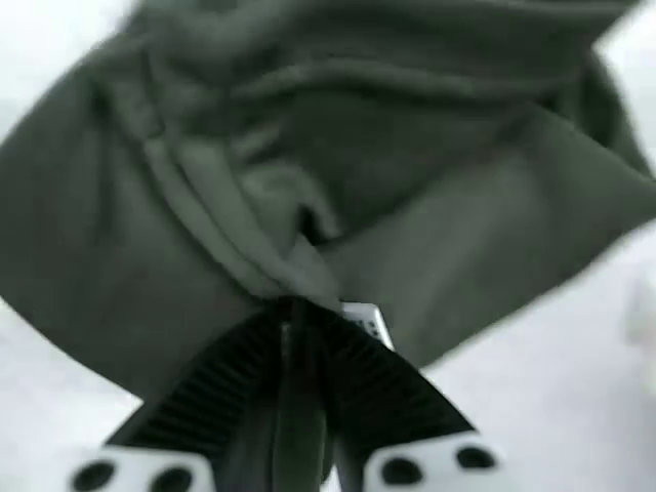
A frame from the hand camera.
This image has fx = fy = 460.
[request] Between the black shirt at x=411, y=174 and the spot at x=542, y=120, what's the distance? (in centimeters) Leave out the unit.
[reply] 3.6
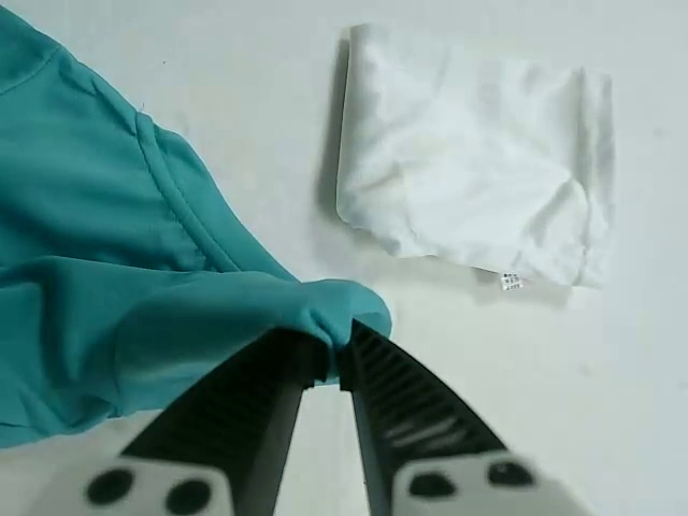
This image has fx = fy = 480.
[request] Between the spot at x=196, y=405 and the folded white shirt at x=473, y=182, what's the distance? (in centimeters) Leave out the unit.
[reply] 19.4
